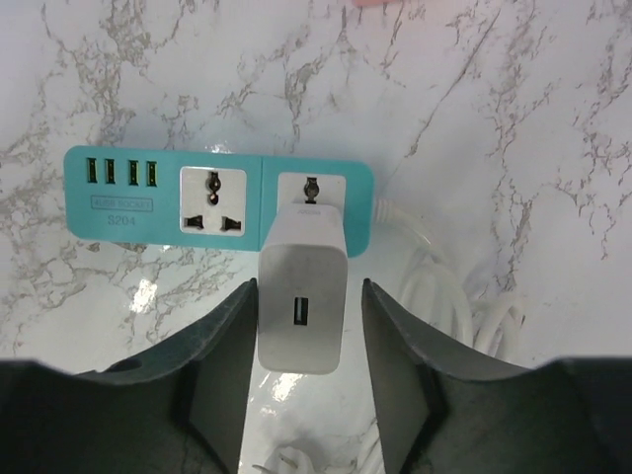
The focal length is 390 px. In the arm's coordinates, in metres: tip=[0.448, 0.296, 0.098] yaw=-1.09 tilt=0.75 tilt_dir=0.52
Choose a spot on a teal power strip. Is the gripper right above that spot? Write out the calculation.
Teal power strip: at (128, 195)
Where the gripper would land: (309, 291)
Offset right in the image ≈ -0.093 m
Offset up in the image ≈ 0.037 m
Image right, in the arm's axes = (cos(yaw), sin(yaw)) = (cos(-1.09), sin(-1.09)) = (0.462, -0.887)
Image up, in the arm's axes = (-sin(yaw), cos(yaw)) = (0.887, 0.462)
Move = offset right · image right + offset up · image up = -0.093 · (0.462, -0.887) + 0.037 · (0.887, 0.462) = (-0.010, 0.100) m
Target = tip + move = (0.448, 0.296) + (-0.010, 0.100) = (0.438, 0.396) m
Distance to move = √((-0.010)² + 0.100²) = 0.100 m
Lined up (within 0.02 m)? 0.100 ≥ 0.02, so no
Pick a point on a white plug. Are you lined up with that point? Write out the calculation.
White plug: at (303, 266)
Where the gripper would land: (309, 291)
Offset right in the image ≈ -0.001 m
Offset up in the image ≈ 0.012 m
Image right, in the arm's axes = (cos(yaw), sin(yaw)) = (cos(-1.09), sin(-1.09)) = (0.462, -0.887)
Image up, in the arm's axes = (-sin(yaw), cos(yaw)) = (0.887, 0.462)
Move = offset right · image right + offset up · image up = -0.001 · (0.462, -0.887) + 0.012 · (0.887, 0.462) = (0.010, 0.006) m
Target = tip + move = (0.448, 0.296) + (0.010, 0.006) = (0.458, 0.302) m
Distance to move = √(0.010² + 0.006²) = 0.012 m
Lined up (within 0.02 m)? 0.012 < 0.02, so yes
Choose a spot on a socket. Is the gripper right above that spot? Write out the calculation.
Socket: at (211, 192)
Where the gripper would land: (309, 291)
Offset right in the image ≈ -0.051 m
Offset up in the image ≈ 0.038 m
Image right, in the arm's axes = (cos(yaw), sin(yaw)) = (cos(-1.09), sin(-1.09)) = (0.462, -0.887)
Image up, in the arm's axes = (-sin(yaw), cos(yaw)) = (0.887, 0.462)
Move = offset right · image right + offset up · image up = -0.051 · (0.462, -0.887) + 0.038 · (0.887, 0.462) = (0.010, 0.063) m
Target = tip + move = (0.448, 0.296) + (0.010, 0.063) = (0.458, 0.359) m
Distance to move = √(0.010² + 0.063²) = 0.064 m
Lined up (within 0.02 m)? 0.064 ≥ 0.02, so no
